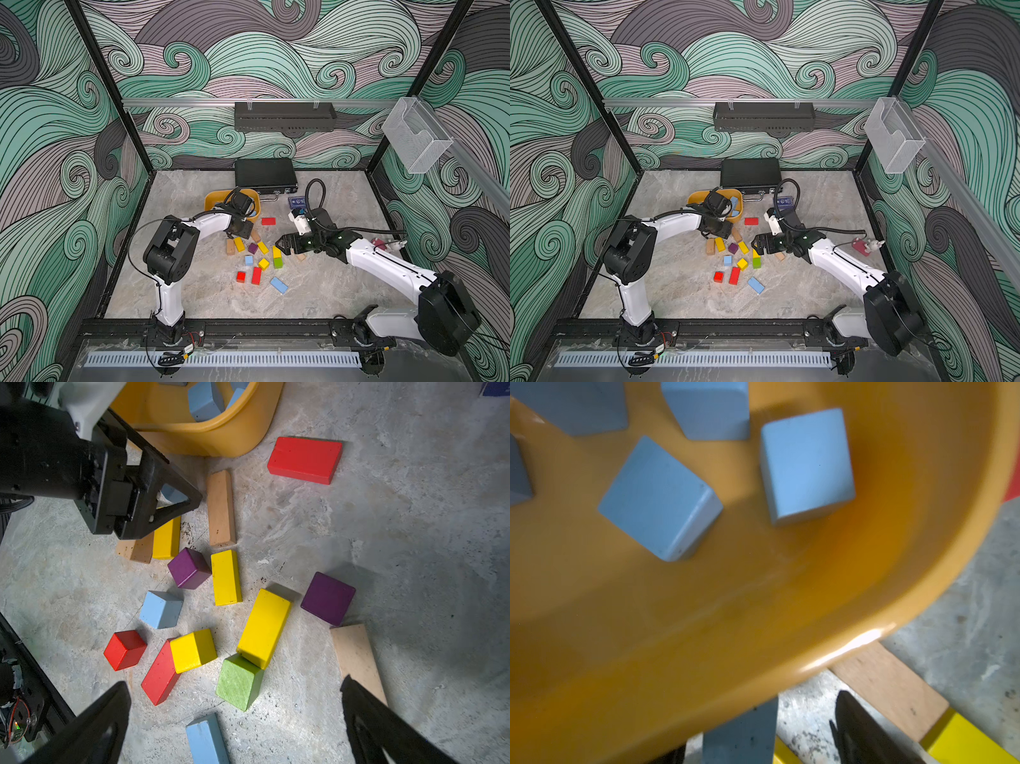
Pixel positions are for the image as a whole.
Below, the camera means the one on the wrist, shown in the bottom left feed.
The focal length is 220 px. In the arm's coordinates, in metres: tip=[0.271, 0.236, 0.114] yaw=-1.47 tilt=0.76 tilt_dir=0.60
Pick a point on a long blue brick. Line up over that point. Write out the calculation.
Long blue brick: at (206, 741)
Spot straight below the gripper: (281, 653)
Error right in the picture ≈ -0.070 m
Error up in the picture ≈ -0.076 m
Picture right, in the arm's axes = (cos(yaw), sin(yaw)) = (cos(-1.47), sin(-1.47)) = (0.101, -0.995)
Picture up, in the arm's axes = (-sin(yaw), cos(yaw)) = (0.995, 0.101)
Move = error right × picture right + error up × picture up = -0.070 × (0.101, -0.995) + (-0.076) × (0.995, 0.101) = (-0.083, 0.062) m
Goal = tip + move = (0.271, 0.236) + (-0.083, 0.062) = (0.188, 0.298) m
Distance to move = √((-0.083)² + 0.062²) = 0.104 m
Already lined up (within 0.02 m)? 0.104 ≥ 0.02, so no
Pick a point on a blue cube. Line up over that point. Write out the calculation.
Blue cube: at (160, 610)
Spot straight below the gripper: (281, 653)
Error right in the picture ≈ -0.116 m
Error up in the picture ≈ 0.036 m
Picture right, in the arm's axes = (cos(yaw), sin(yaw)) = (cos(-1.47), sin(-1.47)) = (0.101, -0.995)
Picture up, in the arm's axes = (-sin(yaw), cos(yaw)) = (0.995, 0.101)
Move = error right × picture right + error up × picture up = -0.116 × (0.101, -0.995) + 0.036 × (0.995, 0.101) = (0.024, 0.119) m
Goal = tip + move = (0.271, 0.236) + (0.024, 0.119) = (0.295, 0.355) m
Distance to move = √(0.024² + 0.119²) = 0.121 m
Already lined up (within 0.02 m)? 0.121 ≥ 0.02, so no
